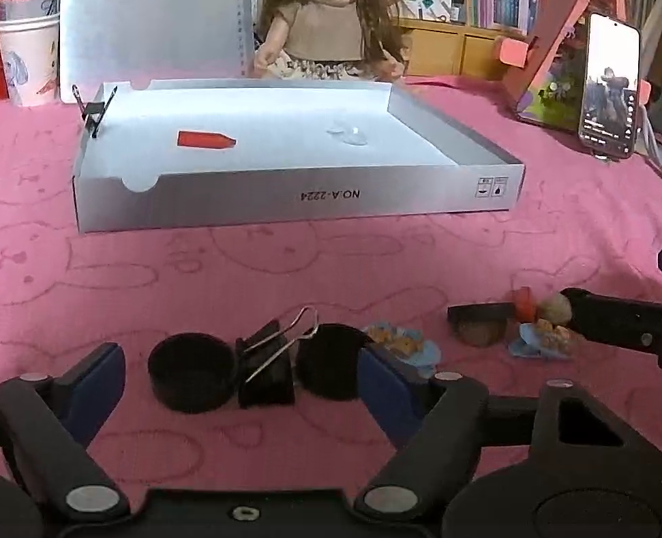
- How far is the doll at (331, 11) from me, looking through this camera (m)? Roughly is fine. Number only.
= 0.55
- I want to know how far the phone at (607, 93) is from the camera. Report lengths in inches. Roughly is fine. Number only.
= 20
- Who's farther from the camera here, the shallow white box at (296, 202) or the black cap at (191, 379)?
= shallow white box
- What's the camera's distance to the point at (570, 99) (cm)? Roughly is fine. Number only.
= 58
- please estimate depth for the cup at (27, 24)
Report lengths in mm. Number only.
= 406
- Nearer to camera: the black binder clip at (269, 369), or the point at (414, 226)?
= black binder clip at (269, 369)
